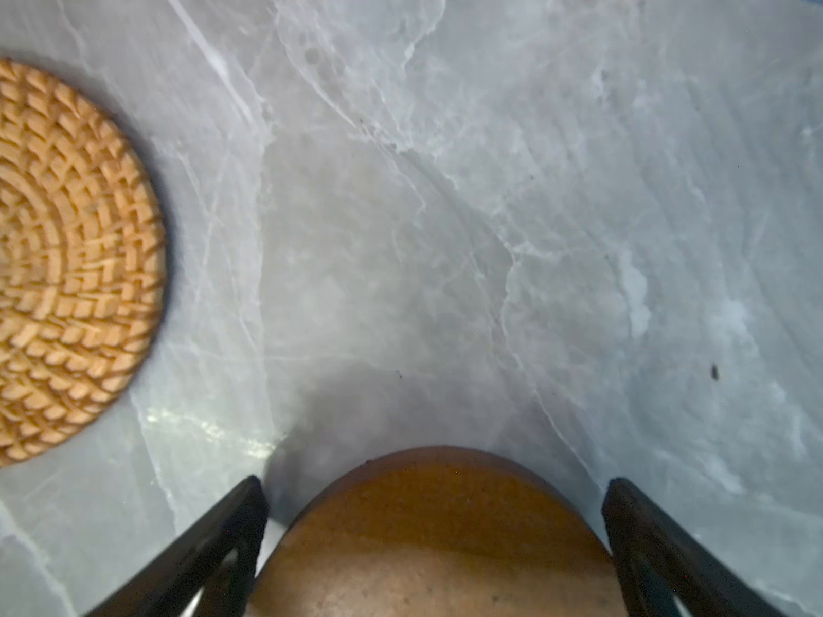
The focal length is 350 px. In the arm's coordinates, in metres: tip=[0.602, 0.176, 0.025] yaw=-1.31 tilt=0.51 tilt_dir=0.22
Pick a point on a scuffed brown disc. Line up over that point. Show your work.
Scuffed brown disc: at (59, 217)
Where the gripper would land: (436, 496)
Offset right in the picture ≈ -0.105 m
Offset up in the picture ≈ 0.072 m
Picture right, in the arm's axes = (cos(yaw), sin(yaw)) = (cos(-1.31), sin(-1.31)) = (0.258, -0.966)
Picture up, in the arm's axes = (-sin(yaw), cos(yaw)) = (0.966, 0.258)
Move = offset right × picture right + offset up × picture up = -0.105 × (0.258, -0.966) + 0.072 × (0.966, 0.258) = (0.042, 0.120) m
Goal = tip + move = (0.602, 0.176) + (0.042, 0.120) = (0.644, 0.296) m
Length of the move = √(0.042² + 0.120²) = 0.127 m
Lined up before moving (within 0.02 m)? 0.127 ≥ 0.02, so no
